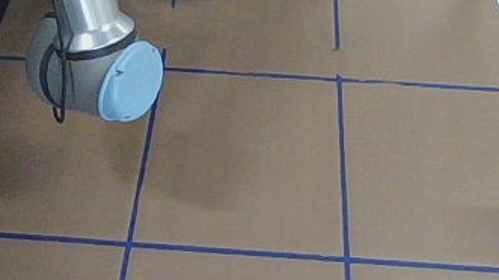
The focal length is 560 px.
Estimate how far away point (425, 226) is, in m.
1.043
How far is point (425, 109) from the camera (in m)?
1.196
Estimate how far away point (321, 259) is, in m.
1.004
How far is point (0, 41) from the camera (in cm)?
129.5
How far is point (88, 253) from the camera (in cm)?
101.0
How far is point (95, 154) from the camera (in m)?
1.128
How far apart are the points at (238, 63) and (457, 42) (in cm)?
51.5
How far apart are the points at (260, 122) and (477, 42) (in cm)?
55.7
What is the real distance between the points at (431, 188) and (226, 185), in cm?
40.0
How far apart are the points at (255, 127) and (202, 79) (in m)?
0.170
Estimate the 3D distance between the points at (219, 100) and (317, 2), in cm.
37.8
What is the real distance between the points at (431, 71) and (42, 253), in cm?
89.3
